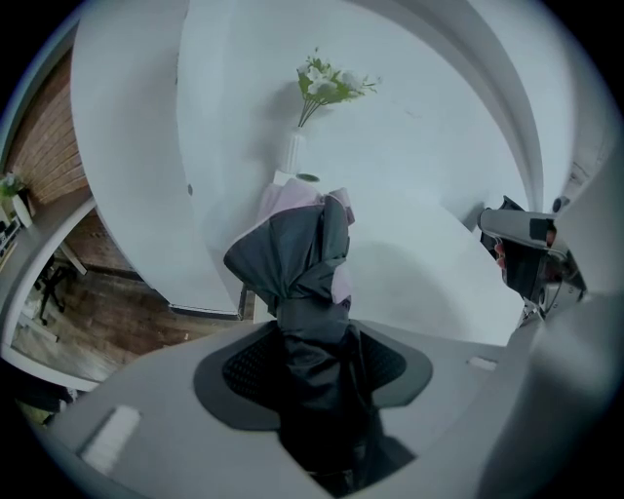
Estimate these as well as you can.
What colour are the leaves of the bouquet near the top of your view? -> The leaves are green.
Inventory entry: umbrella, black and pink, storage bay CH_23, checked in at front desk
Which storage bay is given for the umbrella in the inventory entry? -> The umbrella's storage bay is CH_23.
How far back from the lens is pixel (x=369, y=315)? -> 14.1 cm
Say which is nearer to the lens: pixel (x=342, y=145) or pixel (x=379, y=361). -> Pixel (x=379, y=361)
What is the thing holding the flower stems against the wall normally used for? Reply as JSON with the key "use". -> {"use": "holding and displaying flowers"}
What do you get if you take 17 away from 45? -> Twenty-eight
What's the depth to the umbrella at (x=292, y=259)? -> 10.0 cm
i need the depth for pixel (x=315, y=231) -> 10.6 cm
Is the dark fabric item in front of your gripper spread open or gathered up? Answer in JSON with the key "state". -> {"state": "gathered up"}
